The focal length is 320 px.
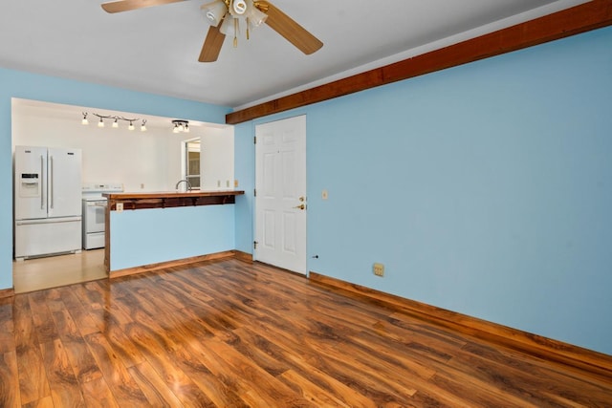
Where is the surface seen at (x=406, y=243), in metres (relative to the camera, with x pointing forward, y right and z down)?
(3.19, 1.00, 0.39)

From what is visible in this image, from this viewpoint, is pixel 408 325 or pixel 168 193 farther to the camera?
pixel 168 193

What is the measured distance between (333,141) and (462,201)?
1.65 meters

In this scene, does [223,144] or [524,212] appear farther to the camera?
[223,144]

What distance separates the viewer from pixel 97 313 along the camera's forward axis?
3049 mm

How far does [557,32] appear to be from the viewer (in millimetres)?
2154

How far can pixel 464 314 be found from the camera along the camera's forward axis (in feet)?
9.19

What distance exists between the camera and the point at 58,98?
3.78 meters

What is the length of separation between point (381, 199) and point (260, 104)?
2351 mm

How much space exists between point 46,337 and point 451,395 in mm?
3017

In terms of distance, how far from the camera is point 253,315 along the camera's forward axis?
119 inches

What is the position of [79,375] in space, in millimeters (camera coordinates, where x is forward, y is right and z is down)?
(2070, -1457, 1109)

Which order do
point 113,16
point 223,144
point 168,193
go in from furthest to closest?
1. point 223,144
2. point 168,193
3. point 113,16

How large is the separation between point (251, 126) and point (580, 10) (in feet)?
13.1

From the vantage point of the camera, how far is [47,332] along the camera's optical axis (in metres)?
2.67

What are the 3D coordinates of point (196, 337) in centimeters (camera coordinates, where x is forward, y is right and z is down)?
(259, -88, 108)

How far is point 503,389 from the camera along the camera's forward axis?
6.38 ft

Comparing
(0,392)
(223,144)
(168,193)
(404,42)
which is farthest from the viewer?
(223,144)

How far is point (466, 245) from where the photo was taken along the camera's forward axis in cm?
279

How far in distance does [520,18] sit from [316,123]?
7.33 ft

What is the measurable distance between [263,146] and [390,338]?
128 inches

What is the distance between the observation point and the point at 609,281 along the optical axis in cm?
214

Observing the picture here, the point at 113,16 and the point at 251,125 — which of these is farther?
the point at 251,125
